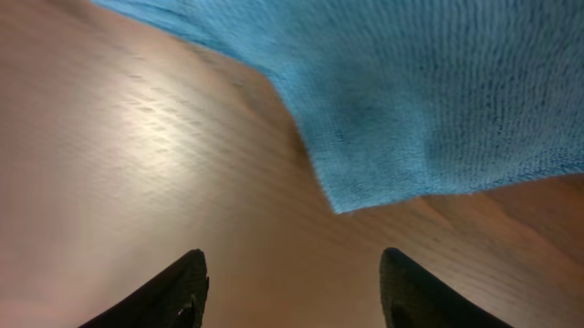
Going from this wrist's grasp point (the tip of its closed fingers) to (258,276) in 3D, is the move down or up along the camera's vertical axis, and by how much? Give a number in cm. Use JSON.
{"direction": "down", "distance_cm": 3.0}

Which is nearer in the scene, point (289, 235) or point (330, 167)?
point (330, 167)

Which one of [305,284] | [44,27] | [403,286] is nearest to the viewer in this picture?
[403,286]

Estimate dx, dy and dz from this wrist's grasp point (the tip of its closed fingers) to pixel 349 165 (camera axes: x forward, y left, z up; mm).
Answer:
(34, -26, 34)

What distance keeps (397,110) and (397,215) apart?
0.182ft

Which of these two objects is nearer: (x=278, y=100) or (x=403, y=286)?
(x=403, y=286)

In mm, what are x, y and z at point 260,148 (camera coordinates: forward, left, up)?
(131, 13, 6)

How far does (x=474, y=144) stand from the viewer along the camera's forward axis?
0.379 feet

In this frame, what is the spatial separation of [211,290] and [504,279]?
0.165m

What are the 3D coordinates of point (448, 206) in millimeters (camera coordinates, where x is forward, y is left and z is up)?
(140, -76, -21)

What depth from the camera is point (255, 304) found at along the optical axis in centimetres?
18.1

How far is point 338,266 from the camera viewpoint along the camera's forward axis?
162 mm

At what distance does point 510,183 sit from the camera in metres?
0.130

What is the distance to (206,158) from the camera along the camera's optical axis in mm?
135

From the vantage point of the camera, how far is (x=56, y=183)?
0.146 m

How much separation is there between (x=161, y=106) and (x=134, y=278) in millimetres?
113

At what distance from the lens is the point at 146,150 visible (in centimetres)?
13.4

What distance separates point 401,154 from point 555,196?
7.8cm

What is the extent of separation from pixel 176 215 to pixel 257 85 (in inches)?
3.18

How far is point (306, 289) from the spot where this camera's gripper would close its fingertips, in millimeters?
87

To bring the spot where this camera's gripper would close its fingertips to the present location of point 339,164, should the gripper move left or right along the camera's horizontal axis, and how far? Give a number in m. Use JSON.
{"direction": "right", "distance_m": 0.022}

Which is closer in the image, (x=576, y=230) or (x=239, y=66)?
(x=239, y=66)

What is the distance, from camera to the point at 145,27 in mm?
110

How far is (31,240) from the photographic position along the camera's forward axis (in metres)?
0.166

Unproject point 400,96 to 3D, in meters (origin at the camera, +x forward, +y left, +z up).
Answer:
(0.110, -0.041, 0.025)

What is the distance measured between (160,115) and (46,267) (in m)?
0.132

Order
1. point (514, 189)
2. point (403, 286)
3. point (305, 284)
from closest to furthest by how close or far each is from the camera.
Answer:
point (403, 286) < point (514, 189) < point (305, 284)
